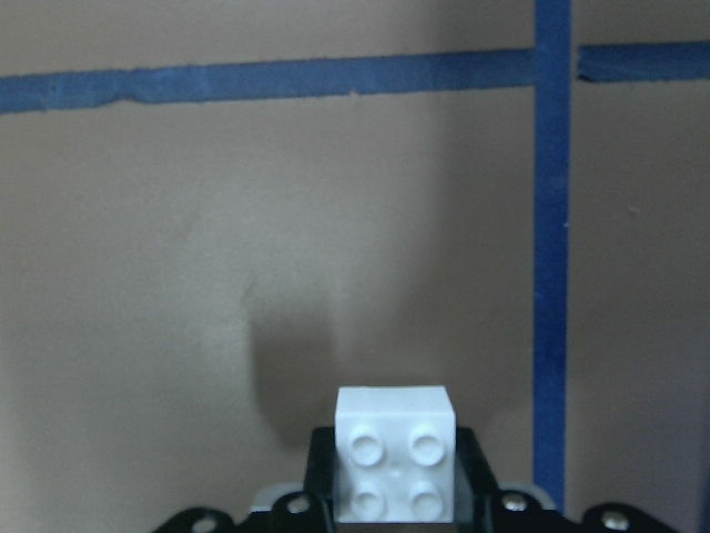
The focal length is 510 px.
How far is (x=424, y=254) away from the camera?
0.162 metres

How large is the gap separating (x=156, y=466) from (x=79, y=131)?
112 mm

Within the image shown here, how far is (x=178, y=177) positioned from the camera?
16.0 centimetres

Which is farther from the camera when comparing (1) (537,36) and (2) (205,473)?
(2) (205,473)

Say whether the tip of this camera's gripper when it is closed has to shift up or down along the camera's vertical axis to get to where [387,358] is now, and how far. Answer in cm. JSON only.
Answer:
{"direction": "up", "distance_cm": 2.8}

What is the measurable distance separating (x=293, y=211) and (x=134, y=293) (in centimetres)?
5.8

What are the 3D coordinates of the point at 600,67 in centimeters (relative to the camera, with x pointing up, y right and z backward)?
(6.0, 7.2, -15.3)

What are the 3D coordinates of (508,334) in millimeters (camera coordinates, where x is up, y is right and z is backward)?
(-21, 48, -165)

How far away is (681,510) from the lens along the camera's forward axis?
0.169 metres

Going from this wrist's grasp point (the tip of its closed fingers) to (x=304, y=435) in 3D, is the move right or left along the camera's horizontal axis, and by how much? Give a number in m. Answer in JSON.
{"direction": "left", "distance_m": 0.030}

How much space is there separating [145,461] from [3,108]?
12.2 cm

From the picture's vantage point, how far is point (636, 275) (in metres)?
0.161

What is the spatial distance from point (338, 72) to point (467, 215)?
5.8cm

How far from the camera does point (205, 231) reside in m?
0.162

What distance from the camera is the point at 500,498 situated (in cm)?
11.1

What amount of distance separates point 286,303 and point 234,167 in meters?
0.046

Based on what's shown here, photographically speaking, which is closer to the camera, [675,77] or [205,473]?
[675,77]

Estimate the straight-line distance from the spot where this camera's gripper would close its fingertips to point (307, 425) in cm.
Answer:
3.1

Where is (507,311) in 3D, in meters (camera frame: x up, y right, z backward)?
(-0.014, 0.048, -0.164)

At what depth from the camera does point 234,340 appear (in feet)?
0.548

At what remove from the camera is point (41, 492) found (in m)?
0.176

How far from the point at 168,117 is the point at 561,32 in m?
0.121

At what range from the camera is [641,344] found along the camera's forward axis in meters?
0.163

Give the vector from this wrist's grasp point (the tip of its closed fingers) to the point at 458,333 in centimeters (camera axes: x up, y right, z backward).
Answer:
(3.7, 2.0, -0.5)
